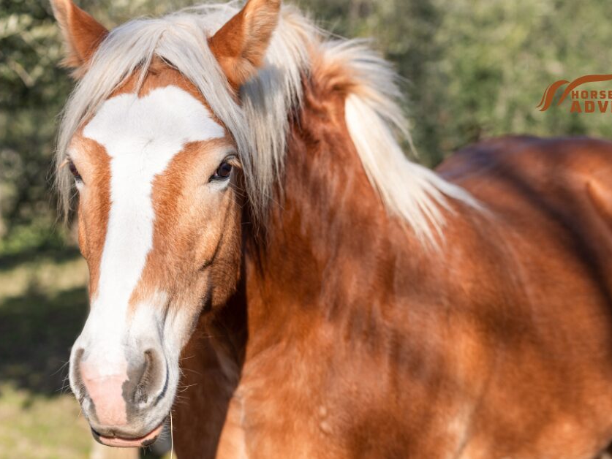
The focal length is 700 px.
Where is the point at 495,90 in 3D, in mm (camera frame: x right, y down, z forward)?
(3008, -2204, 11240)

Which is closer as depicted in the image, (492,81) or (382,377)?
(382,377)

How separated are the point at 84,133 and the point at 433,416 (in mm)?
1490

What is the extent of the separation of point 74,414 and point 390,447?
19.7ft

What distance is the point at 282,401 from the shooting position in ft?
7.38

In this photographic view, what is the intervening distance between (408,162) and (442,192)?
11.5 inches

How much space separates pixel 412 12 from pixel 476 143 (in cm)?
498

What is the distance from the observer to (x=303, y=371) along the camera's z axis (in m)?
2.26

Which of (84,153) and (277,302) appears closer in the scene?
(84,153)

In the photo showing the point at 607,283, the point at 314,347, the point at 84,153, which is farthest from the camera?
the point at 607,283

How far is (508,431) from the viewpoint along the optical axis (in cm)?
274

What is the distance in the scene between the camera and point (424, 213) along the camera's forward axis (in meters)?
2.63

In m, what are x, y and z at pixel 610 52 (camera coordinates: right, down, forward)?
(6.15, -3.59, 14.40)

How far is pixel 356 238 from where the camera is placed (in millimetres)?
2423

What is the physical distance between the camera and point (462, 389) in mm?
2515

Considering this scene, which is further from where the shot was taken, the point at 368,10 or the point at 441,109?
the point at 441,109

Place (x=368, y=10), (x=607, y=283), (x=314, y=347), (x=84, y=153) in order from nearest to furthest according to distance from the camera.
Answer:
1. (x=84, y=153)
2. (x=314, y=347)
3. (x=607, y=283)
4. (x=368, y=10)

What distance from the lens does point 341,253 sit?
2.39 m

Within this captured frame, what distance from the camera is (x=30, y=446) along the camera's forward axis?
644cm

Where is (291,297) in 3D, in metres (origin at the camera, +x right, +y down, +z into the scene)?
(-0.05, 0.23, 2.31)

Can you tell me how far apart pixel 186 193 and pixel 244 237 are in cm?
41

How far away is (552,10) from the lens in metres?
12.8

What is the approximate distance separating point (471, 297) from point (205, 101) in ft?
4.11
